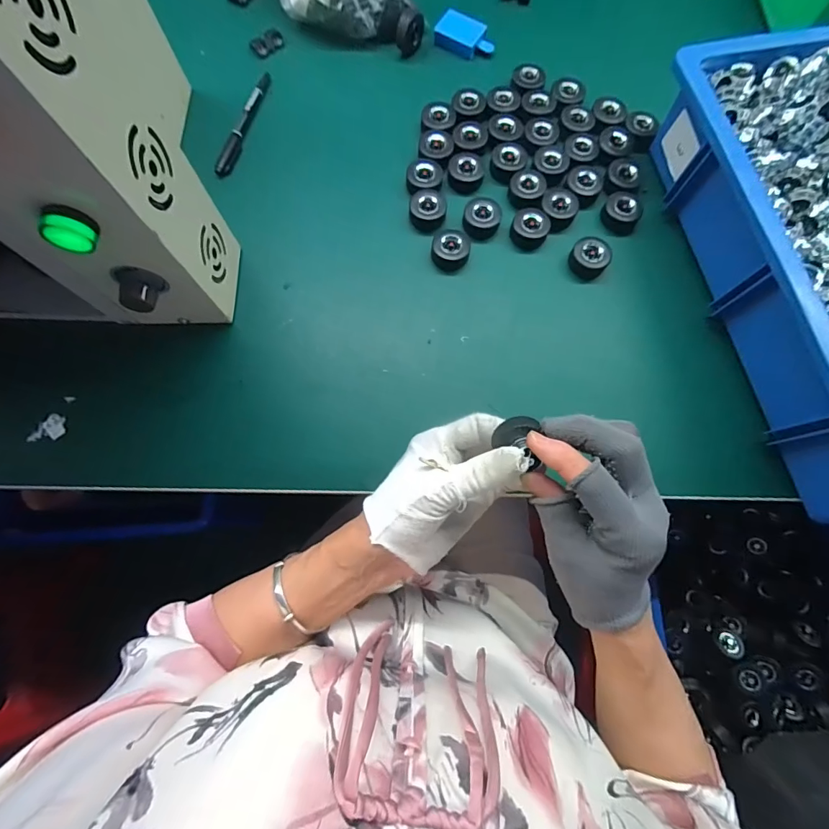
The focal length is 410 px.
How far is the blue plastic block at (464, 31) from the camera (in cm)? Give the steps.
Edges: (435, 24), (494, 51)
Physical size across the view ≈ 7.6 cm
Apparent size = sqrt((494 - 435)^2 + (51 - 24)^2) = 65 px
Depth = focal length * physical size / apparent size = 410 * 7.6 / 65 = 47.9 cm
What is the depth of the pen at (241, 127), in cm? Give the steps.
Edges: (267, 73), (219, 177)
Physical size across the view ≈ 12.8 cm
Apparent size = sqrt((267 - 219)^2 + (177 - 73)^2) = 115 px
Depth = focal length * physical size / apparent size = 410 * 12.8 / 115 = 45.6 cm
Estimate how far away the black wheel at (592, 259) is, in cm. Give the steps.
Edges: (567, 259), (611, 259)
Physical size across the view ≈ 4.4 cm
Apparent size = 611 - 567 = 44 px
Depth = focal length * physical size / apparent size = 410 * 4.4 / 44 = 41.0 cm
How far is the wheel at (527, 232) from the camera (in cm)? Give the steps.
Edges: (530, 208), (530, 251)
Physical size across the view ≈ 4.4 cm
Apparent size = 251 - 208 = 43 px
Depth = focal length * physical size / apparent size = 410 * 4.4 / 43 = 42.0 cm
